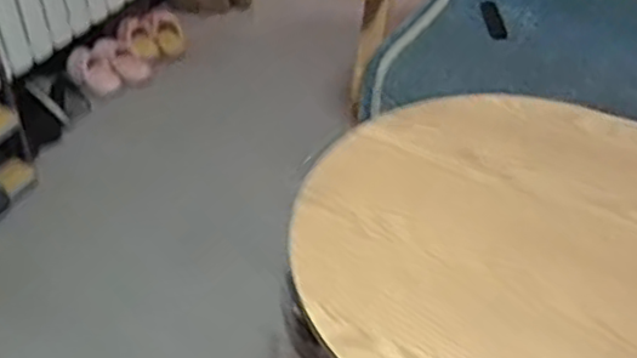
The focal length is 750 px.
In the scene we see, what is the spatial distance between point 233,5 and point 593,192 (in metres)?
1.678

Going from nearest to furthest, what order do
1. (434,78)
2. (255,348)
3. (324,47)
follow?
(255,348) < (434,78) < (324,47)

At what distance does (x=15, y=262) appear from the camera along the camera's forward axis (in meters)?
1.860

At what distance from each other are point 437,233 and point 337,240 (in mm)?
126

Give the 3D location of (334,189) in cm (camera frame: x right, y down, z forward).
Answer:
(1.9, 1.4, 102.4)

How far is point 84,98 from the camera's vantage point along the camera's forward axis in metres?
2.167

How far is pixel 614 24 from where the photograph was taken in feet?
5.599

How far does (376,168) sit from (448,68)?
2.235 ft

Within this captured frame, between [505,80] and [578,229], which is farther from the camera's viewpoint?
[505,80]

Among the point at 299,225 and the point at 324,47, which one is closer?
the point at 299,225

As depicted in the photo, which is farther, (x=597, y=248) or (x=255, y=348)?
(x=255, y=348)

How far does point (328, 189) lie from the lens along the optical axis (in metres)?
1.025

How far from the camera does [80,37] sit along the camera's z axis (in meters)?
2.267

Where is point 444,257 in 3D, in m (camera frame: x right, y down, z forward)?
(0.154, 0.096, 0.945)

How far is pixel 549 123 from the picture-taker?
3.740 feet

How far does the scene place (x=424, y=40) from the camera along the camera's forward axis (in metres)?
1.664

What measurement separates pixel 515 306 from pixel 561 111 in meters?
0.384

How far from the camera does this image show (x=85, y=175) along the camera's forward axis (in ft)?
6.752

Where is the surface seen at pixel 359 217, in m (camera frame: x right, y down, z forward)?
(0.052, 0.050, 0.992)

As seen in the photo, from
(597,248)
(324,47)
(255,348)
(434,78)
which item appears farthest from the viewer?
(324,47)

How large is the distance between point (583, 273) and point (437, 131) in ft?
0.977

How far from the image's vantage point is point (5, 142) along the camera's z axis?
6.121ft
